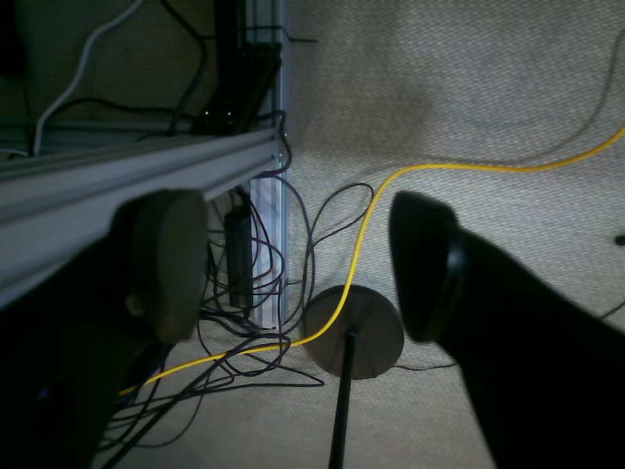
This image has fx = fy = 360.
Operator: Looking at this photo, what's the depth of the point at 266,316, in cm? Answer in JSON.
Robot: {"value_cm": 75.9}
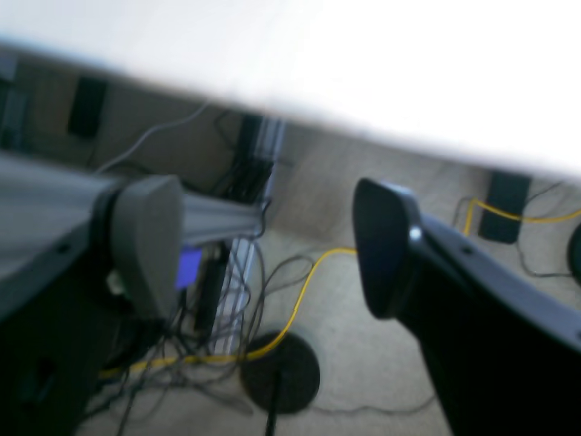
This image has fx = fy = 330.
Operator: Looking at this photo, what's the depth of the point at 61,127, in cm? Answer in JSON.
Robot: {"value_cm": 95.7}
